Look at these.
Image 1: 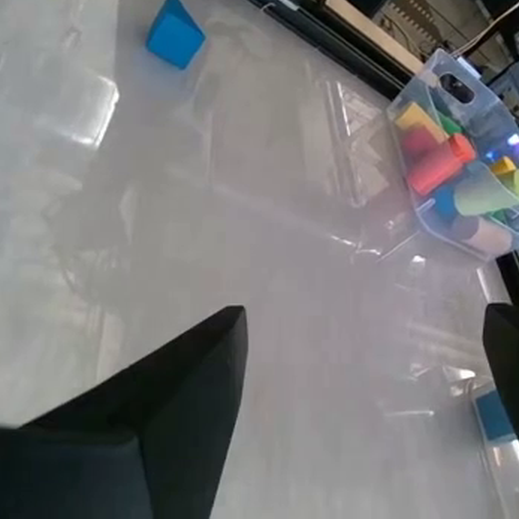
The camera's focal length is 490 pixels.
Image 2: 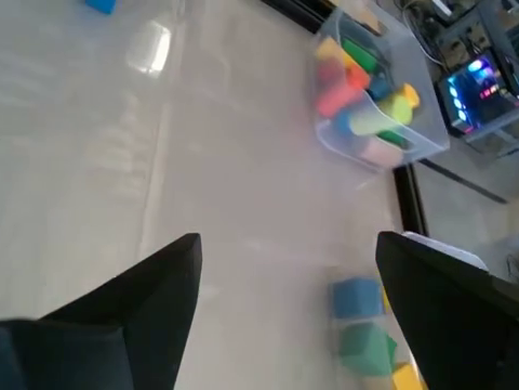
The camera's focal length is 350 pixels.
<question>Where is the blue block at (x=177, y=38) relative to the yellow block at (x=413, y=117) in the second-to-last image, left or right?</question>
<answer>Left.</answer>
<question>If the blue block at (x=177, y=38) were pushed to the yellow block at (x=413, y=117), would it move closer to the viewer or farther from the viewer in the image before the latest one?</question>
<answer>Farther.</answer>
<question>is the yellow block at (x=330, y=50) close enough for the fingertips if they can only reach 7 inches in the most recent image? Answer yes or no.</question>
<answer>No.</answer>
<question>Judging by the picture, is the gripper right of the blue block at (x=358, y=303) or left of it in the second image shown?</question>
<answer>Left.</answer>
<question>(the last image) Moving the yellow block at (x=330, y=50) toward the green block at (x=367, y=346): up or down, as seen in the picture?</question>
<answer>Down.</answer>
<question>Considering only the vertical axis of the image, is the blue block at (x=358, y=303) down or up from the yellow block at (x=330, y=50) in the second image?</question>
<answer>Down.</answer>
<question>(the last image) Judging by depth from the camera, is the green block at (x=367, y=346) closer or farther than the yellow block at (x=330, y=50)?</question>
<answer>Closer.</answer>
